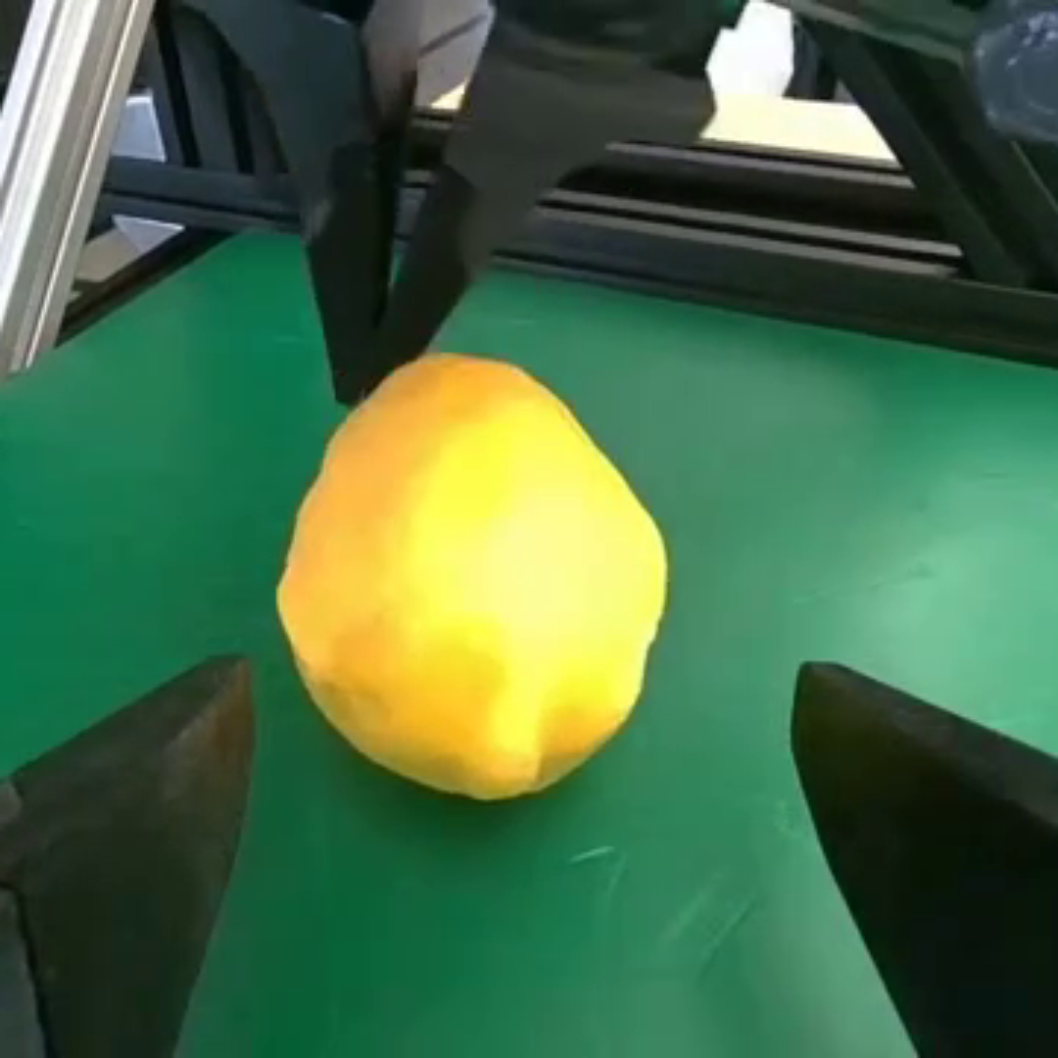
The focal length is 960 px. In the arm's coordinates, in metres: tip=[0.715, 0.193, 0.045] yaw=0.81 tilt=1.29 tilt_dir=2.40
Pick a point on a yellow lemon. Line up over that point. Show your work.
Yellow lemon: at (477, 571)
Spot straight below the gripper: (538, 707)
Error right in the image ≈ -0.007 m
Error up in the image ≈ 0.010 m
Image right, in the arm's axes = (cos(yaw), sin(yaw)) = (cos(0.81), sin(0.81)) = (0.689, 0.724)
Image up, in the arm's axes = (-sin(yaw), cos(yaw)) = (-0.724, 0.689)
Move = error right · image right + error up · image up = -0.007 · (0.689, 0.724) + 0.010 · (-0.724, 0.689) = (-0.012, 0.002) m
Goal = tip + move = (0.715, 0.193) + (-0.012, 0.002) = (0.703, 0.195) m
Length of the move = √((-0.012)² + 0.002²) = 0.012 m
Lined up before the move (within 0.02 m)? 0.012 < 0.02, so yes
